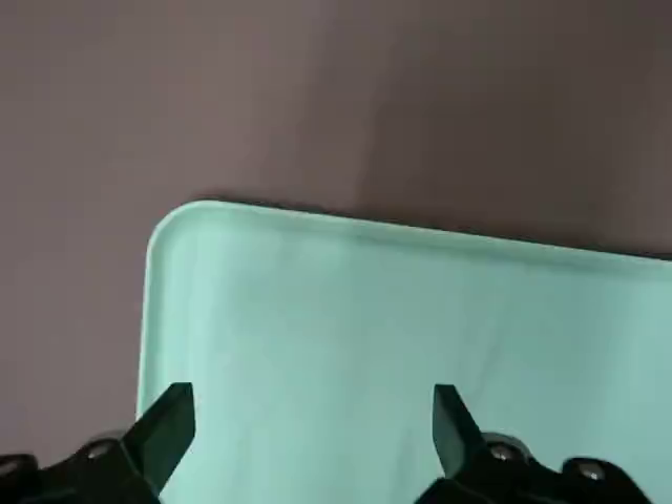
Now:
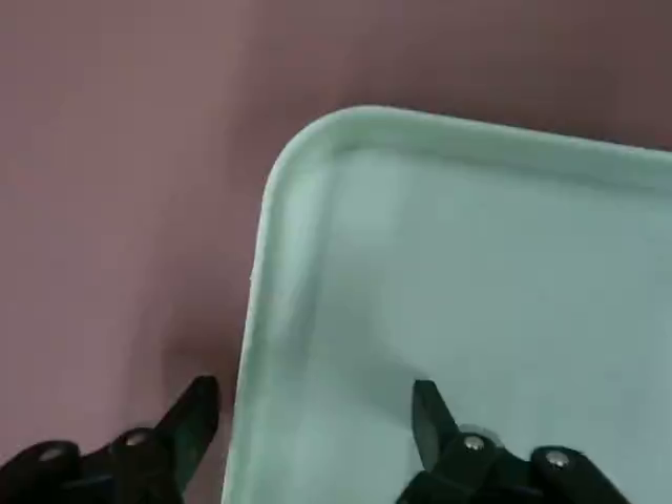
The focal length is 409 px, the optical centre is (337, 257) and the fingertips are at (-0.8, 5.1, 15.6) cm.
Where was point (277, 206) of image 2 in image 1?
[158, 258]
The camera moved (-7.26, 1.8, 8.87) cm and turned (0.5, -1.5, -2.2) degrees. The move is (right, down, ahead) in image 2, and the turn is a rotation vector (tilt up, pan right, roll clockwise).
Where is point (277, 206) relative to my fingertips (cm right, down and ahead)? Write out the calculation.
In image 1: (158, 258)
Lens distortion: small
Corrected for the turn = (158, 258) rotated by (-0.5, 1.5, 2.2) degrees = (171, 255)
Shift in x = 171 − 277 = -106 px
Pixels from centre = 171 − 337 = -166 px
Depth = (focal length × move right − pixels from centre × move ahead) / shift = (409 × (-7.26) − (-166) × 8.87) / (-106) = (-2969.34 − (-1472.42)) / (-106) = -1496.92 / (-106) = 14.1 cm
Right of the camera = (x − centre x) × depth / focal length = (277 − 337) × 14.1 / 409 = -2.1 cm
Down from the camera = (y − centre y) × depth / focal length = (206 − 257) × 14.1 / 409 = -1.8 cm
From the fingertips = (right, down, depth) − fingertips = (-2.1, -1.8, 14.1) − (-0.8, 5.1, 15.6) = (-1.3, -6.9, -1.5) cm
Is that point where the fingertips would close? no
